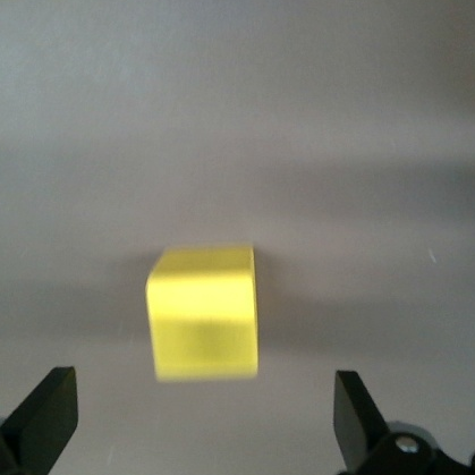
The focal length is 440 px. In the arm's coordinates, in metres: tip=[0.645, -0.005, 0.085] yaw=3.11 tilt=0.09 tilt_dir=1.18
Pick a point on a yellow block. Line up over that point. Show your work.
Yellow block: pixel (202, 312)
Going straight down, the gripper lands at: (217, 332)
Gap right in the picture ≈ -0.006 m
Gap up in the picture ≈ 0.010 m
Picture right, in the arm's axes = (cos(yaw), sin(yaw)) = (cos(3.11), sin(3.11)) = (-1.000, 0.032)
Picture up, in the arm's axes = (-sin(yaw), cos(yaw)) = (-0.032, -1.000)
Move = gap right × picture right + gap up × picture up = -0.006 × (-1.000, 0.032) + 0.010 × (-0.032, -1.000) = (0.006, -0.010) m
Goal = tip + move = (0.645, -0.005) + (0.006, -0.010) = (0.651, -0.015) m
Length of the move = √(0.006² + (-0.010)²) = 0.012 m
Lined up already (within 0.02 m)? 0.012 < 0.02, so yes
